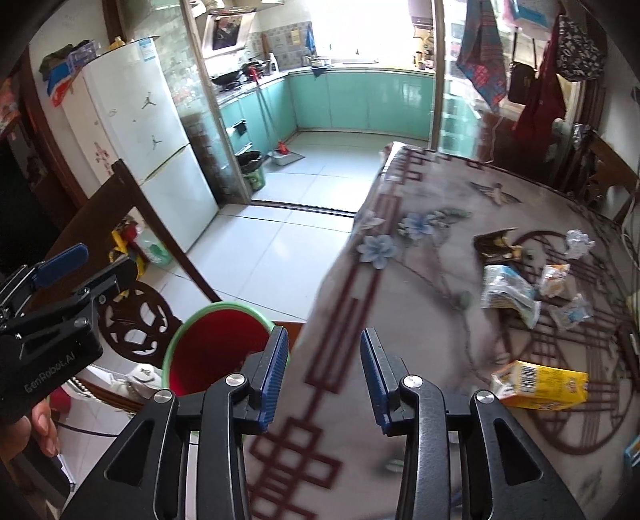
Query: I need to know if the floral cloth @ (400, 320) is closer than 17 cm to the camera.
Result: Nope
Query: Distance from the dark wrapper @ (496, 244) to the floral cloth @ (400, 320)?
Result: 20.9 cm
Query: Find the distance between the surface at (307, 252) and the camera.
Result: 136.3 cm
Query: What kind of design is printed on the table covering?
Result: It has blue-grey flowers on thin branches along with dark reddish-brown geometric lattice patterns.
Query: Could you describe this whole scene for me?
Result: A table with a patterned cover holds crumpled wrappers and a yellow box, with black gripper jaws reaching in from the bottom of the view. A carved wooden chair and a green-rimmed bucket with a red inside are beside it. Beyond a doorway is a bright kitchen with turquoise cabinets and a pale tiled floor.
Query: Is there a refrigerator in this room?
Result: Yes, a white one stands on the left side near the kitchen doorway.
